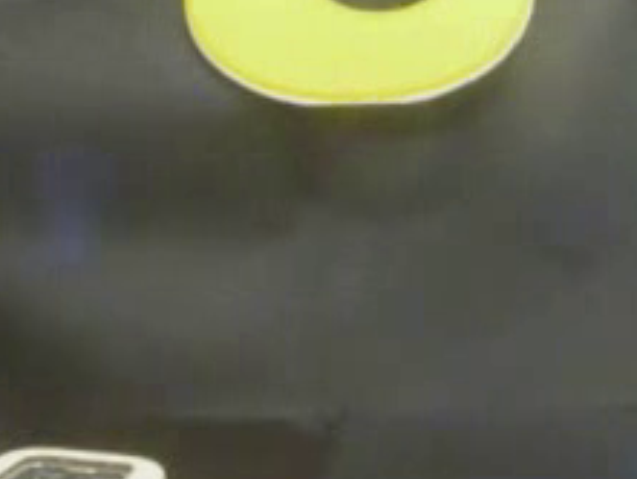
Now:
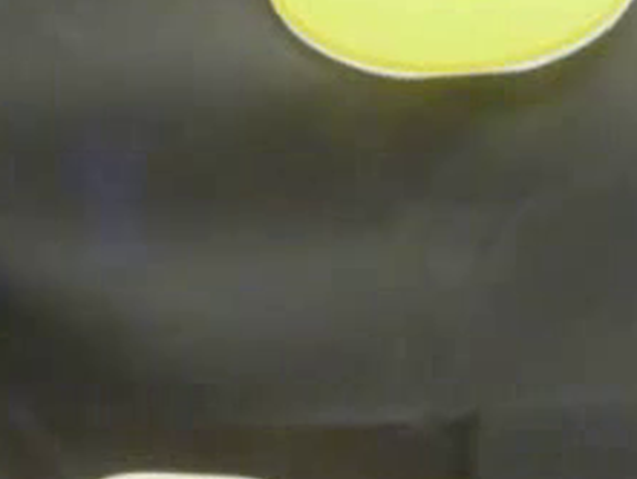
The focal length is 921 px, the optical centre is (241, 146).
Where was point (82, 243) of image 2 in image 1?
[10, 243]
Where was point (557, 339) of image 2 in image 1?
[436, 349]
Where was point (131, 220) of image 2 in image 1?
[54, 224]
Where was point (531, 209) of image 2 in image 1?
[417, 228]
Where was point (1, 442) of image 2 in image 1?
out of view
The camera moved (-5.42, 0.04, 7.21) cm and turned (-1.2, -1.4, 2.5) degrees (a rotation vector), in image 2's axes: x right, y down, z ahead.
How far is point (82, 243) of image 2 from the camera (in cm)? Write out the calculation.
Match in image 1: (10, 243)
Lens distortion: too large to triangulate
Depth ≈ 75.0 cm
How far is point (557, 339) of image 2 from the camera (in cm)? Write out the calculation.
Match in image 1: (436, 349)
Lens distortion: too large to triangulate
Depth ≈ 66.2 cm
